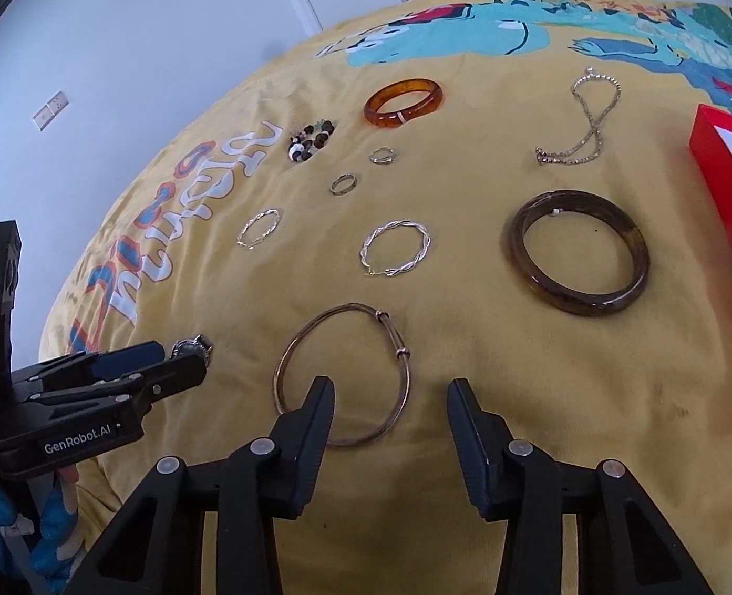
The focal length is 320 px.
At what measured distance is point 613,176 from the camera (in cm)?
14.2

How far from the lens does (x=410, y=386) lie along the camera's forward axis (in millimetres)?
129

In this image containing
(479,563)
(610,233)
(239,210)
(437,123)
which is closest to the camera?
(479,563)

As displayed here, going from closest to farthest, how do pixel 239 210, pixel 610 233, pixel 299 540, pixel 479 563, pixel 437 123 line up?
1. pixel 479 563
2. pixel 299 540
3. pixel 610 233
4. pixel 437 123
5. pixel 239 210

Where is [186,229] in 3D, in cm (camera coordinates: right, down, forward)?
(-16.5, -6.2, 26.1)

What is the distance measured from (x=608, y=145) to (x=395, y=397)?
8.25 inches

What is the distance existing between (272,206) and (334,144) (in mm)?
83

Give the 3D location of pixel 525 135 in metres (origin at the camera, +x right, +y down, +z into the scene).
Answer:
(0.109, -0.115, 0.186)

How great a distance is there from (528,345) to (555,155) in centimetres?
13.3

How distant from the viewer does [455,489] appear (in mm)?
99

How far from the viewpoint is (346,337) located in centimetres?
15.3

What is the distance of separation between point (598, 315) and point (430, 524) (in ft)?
0.353

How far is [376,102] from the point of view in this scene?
0.910 feet

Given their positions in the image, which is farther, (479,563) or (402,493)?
(402,493)

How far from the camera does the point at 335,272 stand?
0.178 metres

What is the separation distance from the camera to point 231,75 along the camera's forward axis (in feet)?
4.616

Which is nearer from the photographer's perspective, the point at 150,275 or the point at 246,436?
the point at 246,436

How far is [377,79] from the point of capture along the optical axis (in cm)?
31.9

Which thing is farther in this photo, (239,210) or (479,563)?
(239,210)

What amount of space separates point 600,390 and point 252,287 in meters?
0.192

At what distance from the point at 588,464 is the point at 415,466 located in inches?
2.60

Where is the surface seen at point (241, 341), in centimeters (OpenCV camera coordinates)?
(-7.0, 2.5, 17.3)

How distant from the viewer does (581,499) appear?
0.173 ft
